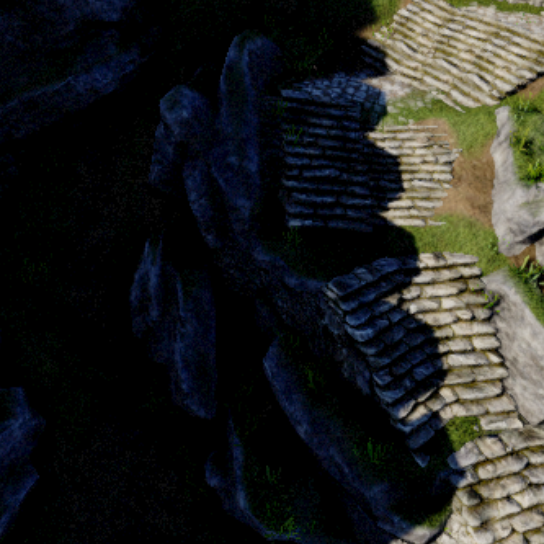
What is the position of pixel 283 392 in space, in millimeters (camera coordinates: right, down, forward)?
(298, 2633, 12134)

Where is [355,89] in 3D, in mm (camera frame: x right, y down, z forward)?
(2449, -5355, 14566)

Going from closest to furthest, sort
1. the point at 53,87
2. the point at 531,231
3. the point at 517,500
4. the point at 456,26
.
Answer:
the point at 517,500, the point at 531,231, the point at 53,87, the point at 456,26

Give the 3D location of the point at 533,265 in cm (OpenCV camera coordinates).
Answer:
(594, -20, 1165)

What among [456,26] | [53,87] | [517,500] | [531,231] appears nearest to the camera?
[517,500]

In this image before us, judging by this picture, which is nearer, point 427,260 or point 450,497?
point 450,497

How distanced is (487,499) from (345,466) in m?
2.82

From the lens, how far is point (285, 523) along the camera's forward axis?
1170cm

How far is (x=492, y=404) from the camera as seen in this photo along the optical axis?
1166 centimetres

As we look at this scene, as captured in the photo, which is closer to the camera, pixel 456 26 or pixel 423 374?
pixel 423 374

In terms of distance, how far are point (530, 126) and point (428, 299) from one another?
5.32 metres

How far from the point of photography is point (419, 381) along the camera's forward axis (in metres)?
11.4

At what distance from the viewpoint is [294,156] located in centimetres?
1316

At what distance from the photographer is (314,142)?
13460 mm

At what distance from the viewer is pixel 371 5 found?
16.6 m

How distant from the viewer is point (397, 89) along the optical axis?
14870 millimetres

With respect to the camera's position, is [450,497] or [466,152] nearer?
[450,497]

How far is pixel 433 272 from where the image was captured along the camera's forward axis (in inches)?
487

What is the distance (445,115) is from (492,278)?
4.73 meters

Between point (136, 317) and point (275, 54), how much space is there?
8.51 m

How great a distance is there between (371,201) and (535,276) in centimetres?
422

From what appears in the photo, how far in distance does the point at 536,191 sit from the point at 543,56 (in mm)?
4734

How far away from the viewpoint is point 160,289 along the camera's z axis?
13.7 metres
